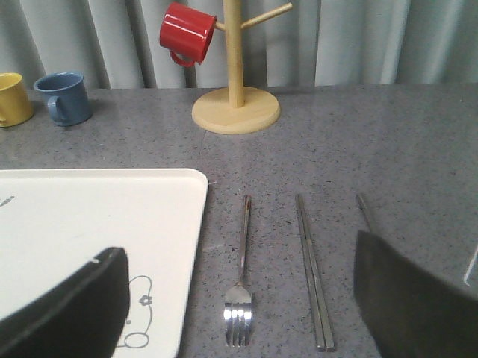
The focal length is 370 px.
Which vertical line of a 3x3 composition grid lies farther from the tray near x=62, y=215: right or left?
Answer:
Right
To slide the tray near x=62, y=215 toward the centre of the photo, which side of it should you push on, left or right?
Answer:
Left
